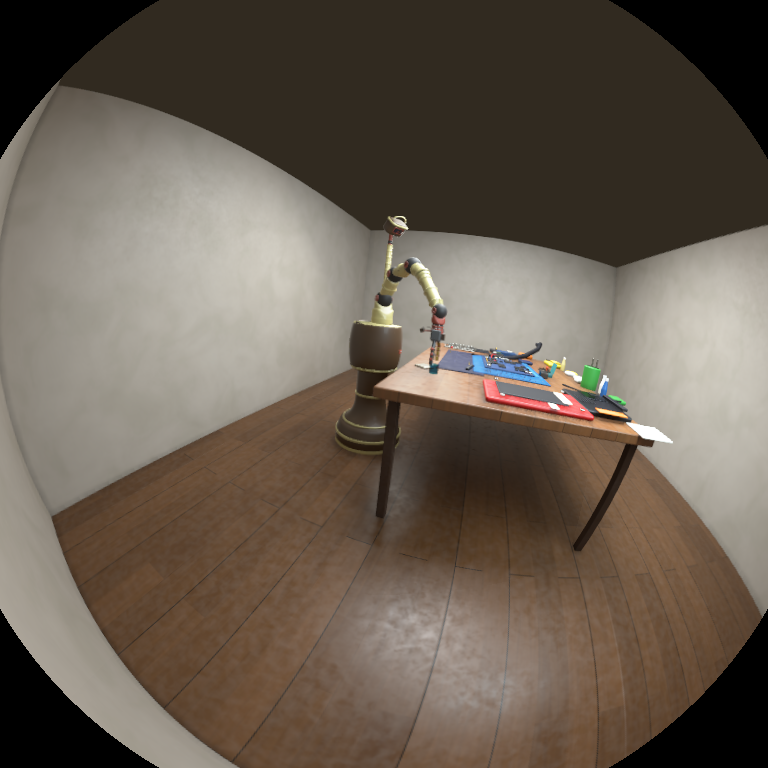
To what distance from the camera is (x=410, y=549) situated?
114.9 cm

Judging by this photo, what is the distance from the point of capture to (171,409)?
1542 mm

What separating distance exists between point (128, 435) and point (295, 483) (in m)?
1.234

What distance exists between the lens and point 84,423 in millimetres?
856

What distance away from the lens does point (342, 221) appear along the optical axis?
3.302 m

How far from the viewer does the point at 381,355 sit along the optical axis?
185.6 cm

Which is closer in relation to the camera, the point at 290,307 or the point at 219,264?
the point at 219,264

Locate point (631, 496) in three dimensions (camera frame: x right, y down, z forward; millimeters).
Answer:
(2057, 935, 1409)

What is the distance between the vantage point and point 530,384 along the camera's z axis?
1.461m

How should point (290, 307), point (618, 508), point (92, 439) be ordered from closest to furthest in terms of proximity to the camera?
point (92, 439) < point (618, 508) < point (290, 307)

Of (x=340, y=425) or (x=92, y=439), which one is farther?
(x=340, y=425)

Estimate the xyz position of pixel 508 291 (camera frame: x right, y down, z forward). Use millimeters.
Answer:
(1987, -1477, 3795)

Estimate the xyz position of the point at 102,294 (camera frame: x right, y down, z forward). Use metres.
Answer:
(-1.635, -0.520, 0.871)

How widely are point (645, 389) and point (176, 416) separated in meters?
4.931

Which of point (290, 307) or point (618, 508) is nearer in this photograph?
point (618, 508)

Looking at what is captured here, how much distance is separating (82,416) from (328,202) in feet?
11.168

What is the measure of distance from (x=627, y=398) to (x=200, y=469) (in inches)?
190.41

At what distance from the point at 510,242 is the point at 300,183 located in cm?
322.8

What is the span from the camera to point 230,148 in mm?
1316

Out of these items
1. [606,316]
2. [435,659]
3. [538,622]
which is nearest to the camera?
[435,659]

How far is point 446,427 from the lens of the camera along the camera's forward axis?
2631mm

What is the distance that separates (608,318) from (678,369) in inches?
78.69

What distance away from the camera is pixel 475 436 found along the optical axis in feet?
8.110
